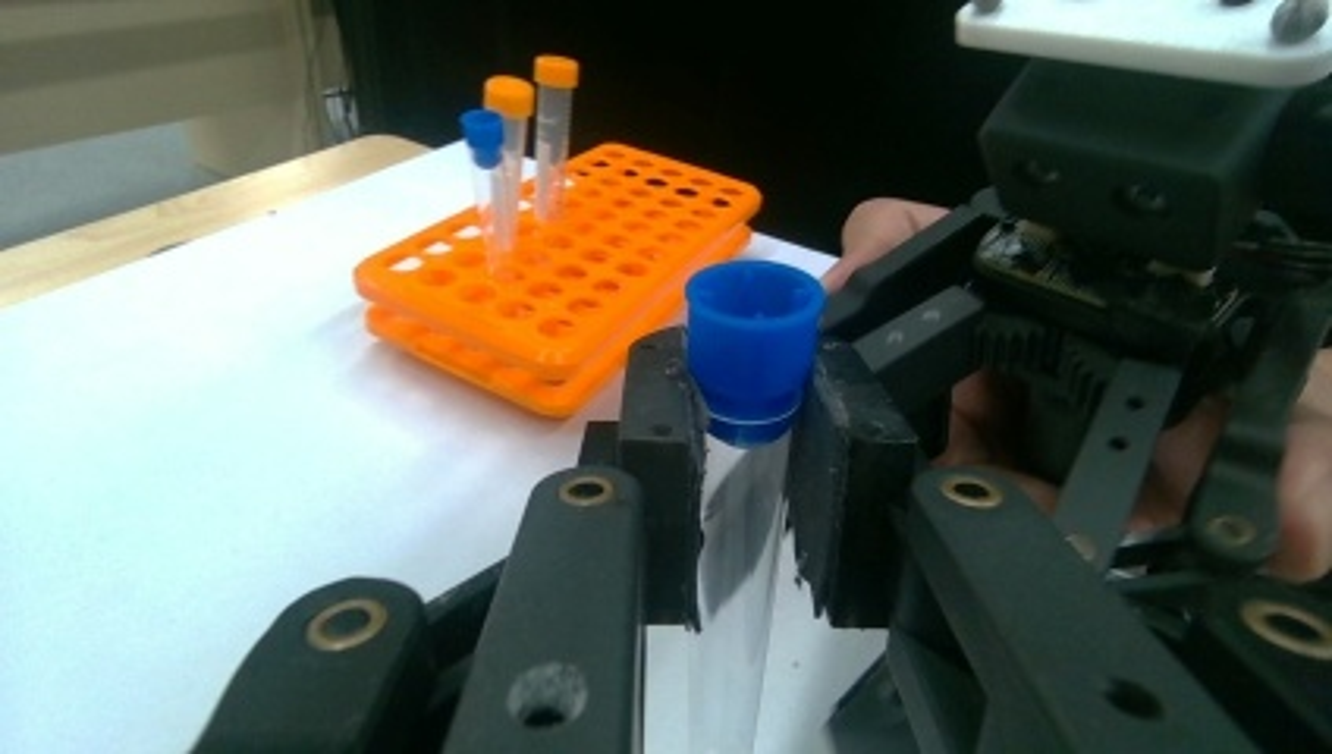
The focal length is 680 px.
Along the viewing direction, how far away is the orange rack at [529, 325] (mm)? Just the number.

297

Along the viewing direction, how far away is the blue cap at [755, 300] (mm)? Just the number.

102

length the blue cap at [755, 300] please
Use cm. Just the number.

3

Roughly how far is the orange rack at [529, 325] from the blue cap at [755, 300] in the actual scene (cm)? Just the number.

21

